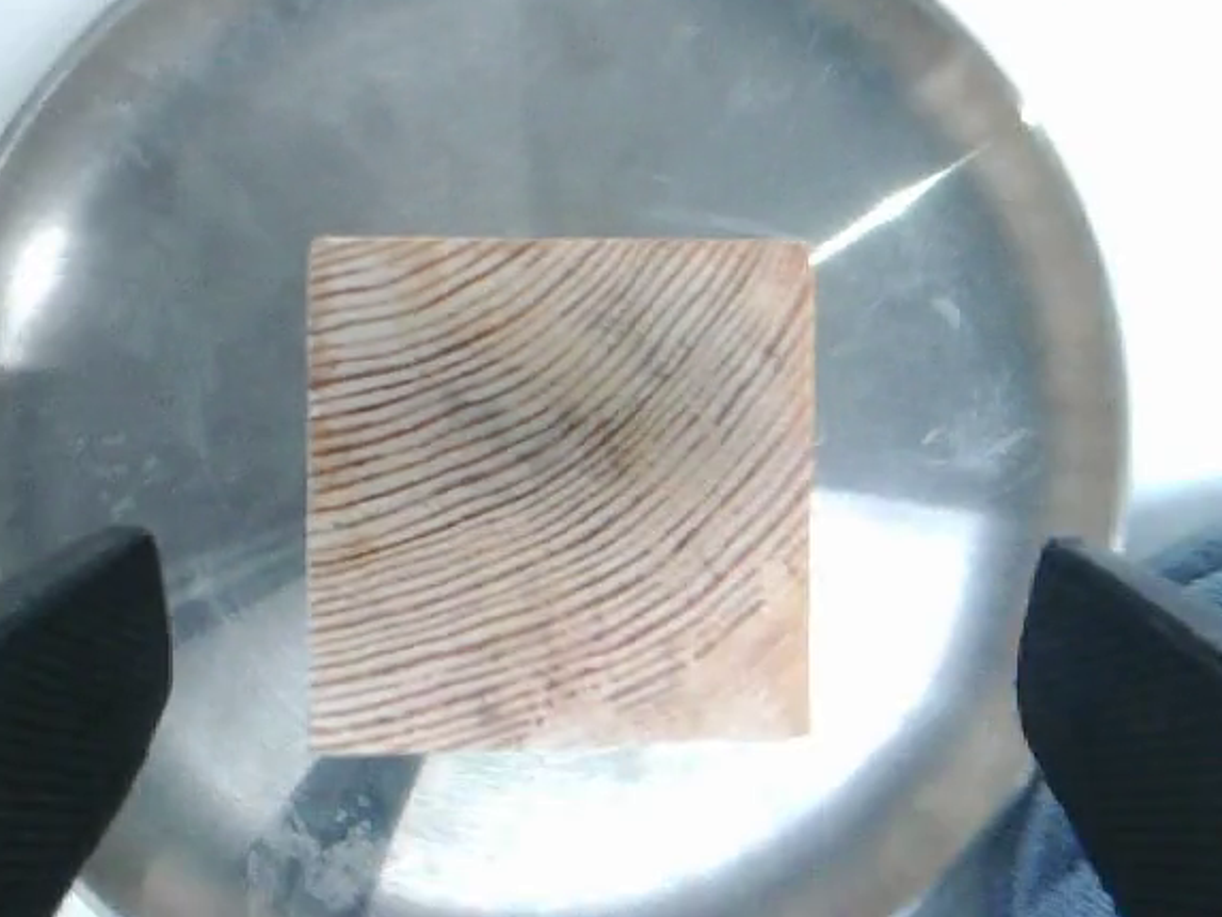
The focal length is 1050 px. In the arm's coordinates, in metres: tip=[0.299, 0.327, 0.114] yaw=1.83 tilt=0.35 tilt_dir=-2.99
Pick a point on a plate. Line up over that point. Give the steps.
Plate: pixel (544, 71)
Going straight down, the gripper lands at: (558, 513)
Error right in the image ≈ -0.006 m
Error up in the image ≈ 0.099 m
Image right, in the arm's axes = (cos(yaw), sin(yaw)) = (cos(1.83), sin(1.83)) = (-0.256, 0.967)
Image up, in the arm's axes = (-sin(yaw), cos(yaw)) = (-0.967, -0.256)
Move = error right × image right + error up × image up = -0.006 × (-0.256, 0.967) + 0.099 × (-0.967, -0.256) = (-0.094, -0.031) m
New position = tip + move = (0.299, 0.327) + (-0.094, -0.031) = (0.205, 0.296) m
Distance to move = √((-0.094)² + (-0.031)²) = 0.099 m
Lined up already (within 0.02 m)? 0.099 ≥ 0.02, so no
